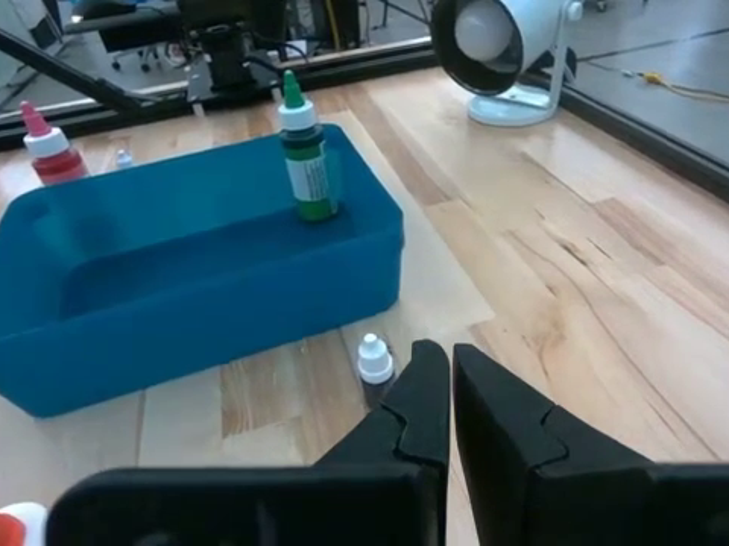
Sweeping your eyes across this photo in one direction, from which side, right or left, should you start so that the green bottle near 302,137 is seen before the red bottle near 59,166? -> right
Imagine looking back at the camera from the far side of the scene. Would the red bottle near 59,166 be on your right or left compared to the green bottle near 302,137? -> right
